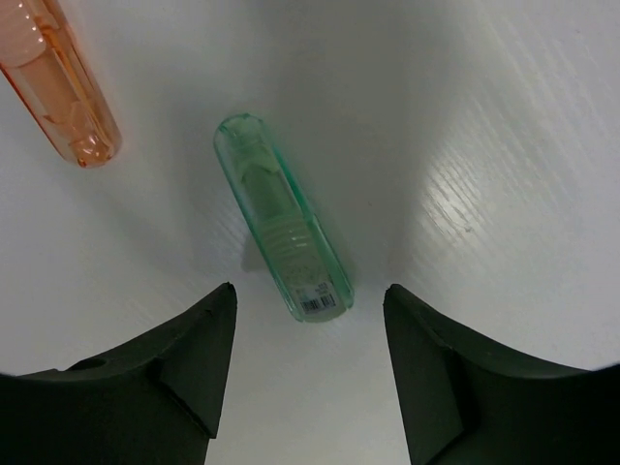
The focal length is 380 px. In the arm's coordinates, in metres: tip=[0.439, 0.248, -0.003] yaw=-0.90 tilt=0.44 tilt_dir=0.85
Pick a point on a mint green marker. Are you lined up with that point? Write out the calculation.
Mint green marker: pixel (304, 265)
Where the gripper would land: (309, 292)
Gap right in the picture ≈ -0.001 m
Gap up in the picture ≈ 0.013 m
Picture right, in the arm's axes = (cos(yaw), sin(yaw)) = (cos(-0.90), sin(-0.90)) = (0.622, -0.783)
Picture up, in the arm's axes = (-sin(yaw), cos(yaw)) = (0.783, 0.622)
Move = gap right × picture right + gap up × picture up = -0.001 × (0.622, -0.783) + 0.013 × (0.783, 0.622) = (0.010, 0.009) m
Goal = tip + move = (0.439, 0.248) + (0.010, 0.009) = (0.449, 0.257) m
Distance to move = √(0.010² + 0.009²) = 0.013 m
Lined up (within 0.02 m)? 0.013 < 0.02, so yes
